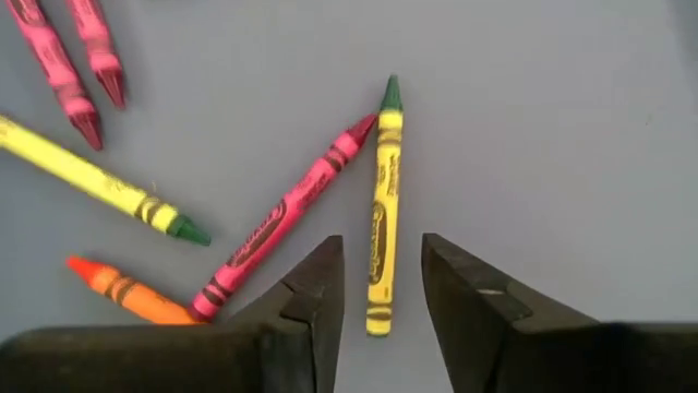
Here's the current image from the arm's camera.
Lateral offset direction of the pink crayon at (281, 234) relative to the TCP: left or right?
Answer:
Looks like left.
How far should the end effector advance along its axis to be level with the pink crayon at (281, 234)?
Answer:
I'd say 0.013 metres.
